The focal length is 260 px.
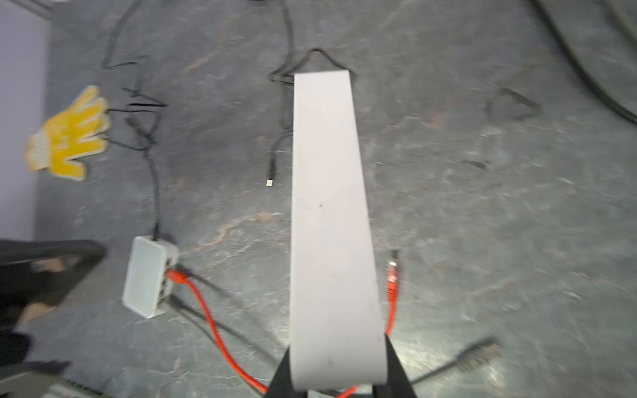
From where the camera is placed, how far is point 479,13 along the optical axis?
27.2 cm

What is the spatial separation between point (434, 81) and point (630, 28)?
171 millimetres

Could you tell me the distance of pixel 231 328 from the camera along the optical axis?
382 millimetres

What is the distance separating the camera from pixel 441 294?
27.4cm

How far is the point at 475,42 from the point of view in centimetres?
27.3

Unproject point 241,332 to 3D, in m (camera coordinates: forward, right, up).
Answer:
(0.374, -0.105, -0.173)

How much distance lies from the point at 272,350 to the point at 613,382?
350 millimetres

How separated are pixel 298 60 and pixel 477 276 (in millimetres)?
328

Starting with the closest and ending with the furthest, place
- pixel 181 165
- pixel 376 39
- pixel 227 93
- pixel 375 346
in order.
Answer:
pixel 375 346, pixel 376 39, pixel 227 93, pixel 181 165

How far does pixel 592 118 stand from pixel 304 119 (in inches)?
11.70

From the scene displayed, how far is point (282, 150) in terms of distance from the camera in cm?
36.2

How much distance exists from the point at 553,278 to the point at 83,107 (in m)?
0.77

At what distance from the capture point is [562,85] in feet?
0.79

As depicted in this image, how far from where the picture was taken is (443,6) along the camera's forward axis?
28.8cm

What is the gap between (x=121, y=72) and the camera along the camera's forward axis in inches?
20.04

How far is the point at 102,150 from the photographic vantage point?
0.52 m

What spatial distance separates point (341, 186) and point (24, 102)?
33.75 inches

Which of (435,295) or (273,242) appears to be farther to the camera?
(273,242)

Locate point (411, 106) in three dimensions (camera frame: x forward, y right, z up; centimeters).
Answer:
(29.6, 10.8, 10.0)

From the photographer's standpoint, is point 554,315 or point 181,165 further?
point 181,165

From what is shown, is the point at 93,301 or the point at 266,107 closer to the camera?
the point at 266,107

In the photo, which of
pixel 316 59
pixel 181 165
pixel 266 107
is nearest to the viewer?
pixel 316 59

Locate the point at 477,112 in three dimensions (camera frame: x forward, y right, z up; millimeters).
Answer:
(269, 169, 86)
